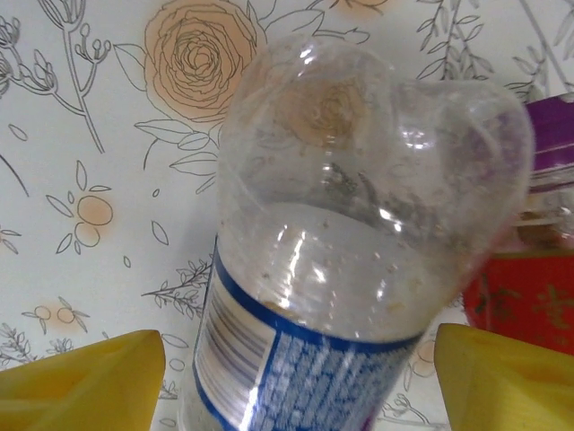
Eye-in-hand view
how far do the fingers have to go forward to get to the bottle at <369, 186>
Answer: 0.038 m
left or right of the jaws: the red label at <521, 296>
Answer: right
For the fingers to point straight at the bottle at <369, 186>, how much horizontal and vertical travel is needed?
Answer: right by 0.024 m; up by 0.031 m
Measure the sideways offset of the blue-and-white label at <272, 374> from the jaws.
Answer: left by 0.006 m
What's the distance to the blue-and-white label at <272, 374> from the camera position?
Answer: 0.074 m
